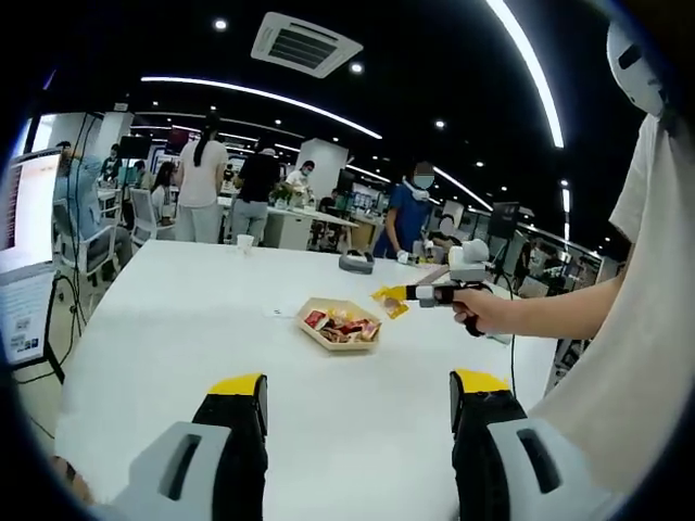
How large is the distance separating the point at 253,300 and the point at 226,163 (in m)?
1.601

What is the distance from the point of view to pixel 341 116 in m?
3.453

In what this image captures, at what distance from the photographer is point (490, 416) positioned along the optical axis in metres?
0.060

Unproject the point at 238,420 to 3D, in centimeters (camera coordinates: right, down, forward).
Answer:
(-4.3, 5.7, 6.3)

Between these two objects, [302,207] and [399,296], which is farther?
[302,207]

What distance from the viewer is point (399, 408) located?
341mm

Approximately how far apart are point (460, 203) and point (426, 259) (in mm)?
4395

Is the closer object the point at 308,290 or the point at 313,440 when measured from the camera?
the point at 313,440

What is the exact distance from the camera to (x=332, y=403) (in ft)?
1.065

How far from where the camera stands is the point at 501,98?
1684 millimetres

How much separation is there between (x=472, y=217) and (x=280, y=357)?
5.940 metres

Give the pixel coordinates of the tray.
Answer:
(341, 325)

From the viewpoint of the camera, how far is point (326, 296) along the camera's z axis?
2.373 feet

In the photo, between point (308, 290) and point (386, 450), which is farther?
point (308, 290)

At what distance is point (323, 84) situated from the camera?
2549mm

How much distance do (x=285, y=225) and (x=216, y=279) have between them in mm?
2333

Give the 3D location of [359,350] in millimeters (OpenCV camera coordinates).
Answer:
(12, 184, 493)

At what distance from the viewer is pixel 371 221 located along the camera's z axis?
4.881m
